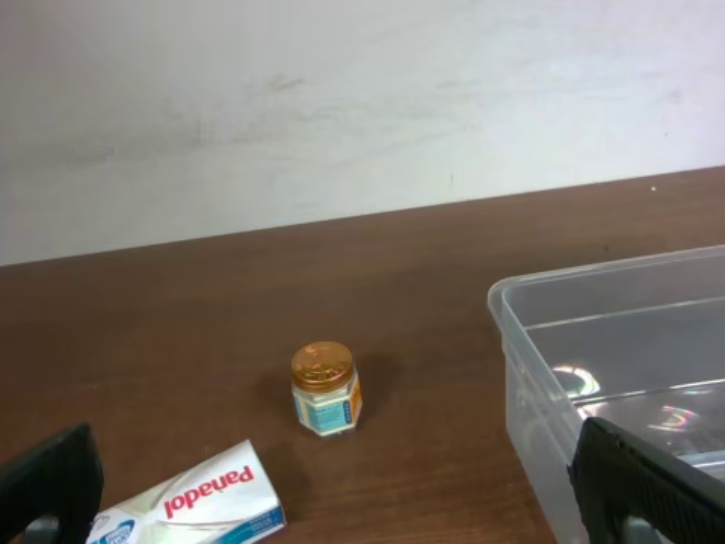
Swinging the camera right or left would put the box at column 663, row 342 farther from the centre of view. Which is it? Left
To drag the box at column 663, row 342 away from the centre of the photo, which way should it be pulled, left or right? Right
